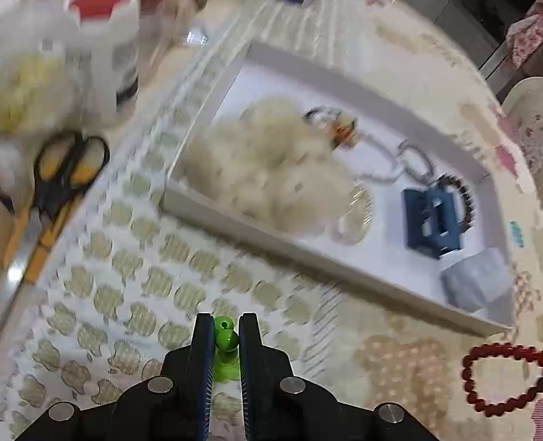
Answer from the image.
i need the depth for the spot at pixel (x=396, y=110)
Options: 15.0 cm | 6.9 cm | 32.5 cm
32.5 cm
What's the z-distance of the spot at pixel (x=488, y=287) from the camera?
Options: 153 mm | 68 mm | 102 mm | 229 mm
229 mm
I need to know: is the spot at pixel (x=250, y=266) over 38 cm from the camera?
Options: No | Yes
No
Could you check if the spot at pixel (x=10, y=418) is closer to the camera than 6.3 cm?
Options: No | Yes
No
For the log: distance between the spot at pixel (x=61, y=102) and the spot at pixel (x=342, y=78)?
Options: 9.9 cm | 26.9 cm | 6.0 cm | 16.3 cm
26.9 cm
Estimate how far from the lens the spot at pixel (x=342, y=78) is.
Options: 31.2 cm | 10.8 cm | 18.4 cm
31.2 cm
